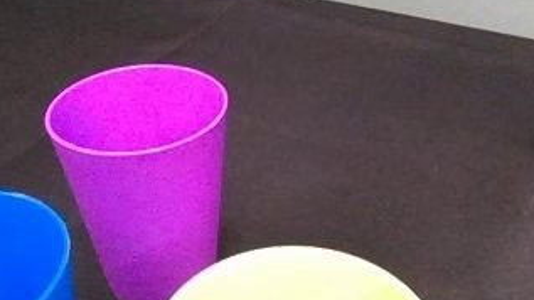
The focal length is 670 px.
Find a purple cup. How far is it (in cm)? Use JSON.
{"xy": [137, 130], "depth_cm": 27.0}
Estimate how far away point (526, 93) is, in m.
0.397
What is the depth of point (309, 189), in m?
0.327
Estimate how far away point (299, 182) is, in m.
0.332
